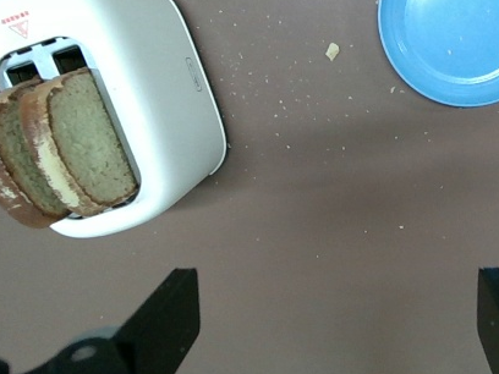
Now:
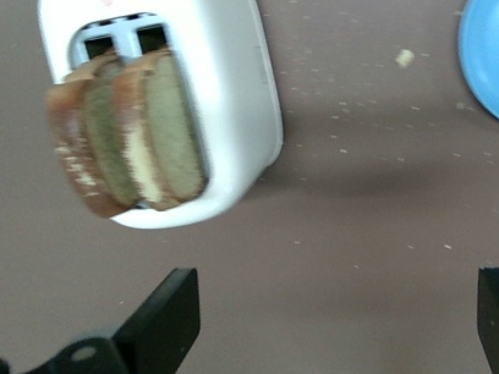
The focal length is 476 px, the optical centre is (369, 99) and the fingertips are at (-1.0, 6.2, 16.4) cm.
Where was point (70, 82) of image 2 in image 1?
out of view
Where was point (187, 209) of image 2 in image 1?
[122, 213]
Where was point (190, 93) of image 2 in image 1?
[111, 106]
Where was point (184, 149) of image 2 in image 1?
[108, 157]
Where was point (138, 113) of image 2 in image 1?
[45, 126]
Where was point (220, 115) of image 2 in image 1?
[143, 123]
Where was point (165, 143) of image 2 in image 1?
[81, 152]
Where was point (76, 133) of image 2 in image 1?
out of view
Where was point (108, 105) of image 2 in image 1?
[21, 124]
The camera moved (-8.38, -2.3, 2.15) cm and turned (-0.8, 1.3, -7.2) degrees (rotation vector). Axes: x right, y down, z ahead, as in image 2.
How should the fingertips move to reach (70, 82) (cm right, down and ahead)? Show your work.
Match in image 1: out of view, so can't triangulate
Depth by eye ≈ 31.0 cm
Right of the camera ≈ -19.7 cm
Down from the camera ≈ -1.1 cm
Offset = (right, down, depth) − fingertips = (-19.7, -1.1, 31.0) − (-1.0, 6.2, 16.4) = (-18.7, -7.3, 14.6) cm
Would closing now pinch that exact spot? no
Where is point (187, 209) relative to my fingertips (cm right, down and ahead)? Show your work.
Match in image 1: (122, 213)
Lens distortion: small
Without the rotation = (122, 213) rotated by (0.8, -1.3, 7.2) degrees = (97, 175)
Disparity in x = 97 − 187 = -90 px
Pixels from centre = 97 − 369 = -272 px
Depth = (focal length × move right − pixels from centre × move ahead) / disparity = (476 × (-8.38) − (-272) × 2.15) / (-90) = (-3988.88 − (-584.8)) / (-90) = -3404.08 / (-90) = 37.8 cm
Right of the camera ≈ -14.6 cm
Down from the camera ≈ 8.8 cm
Offset = (right, down, depth) − fingertips = (-14.6, 8.8, 37.8) − (-1.0, 6.2, 16.4) = (-13.6, 2.6, 21.4) cm
Would closing now pinch that exact spot? no
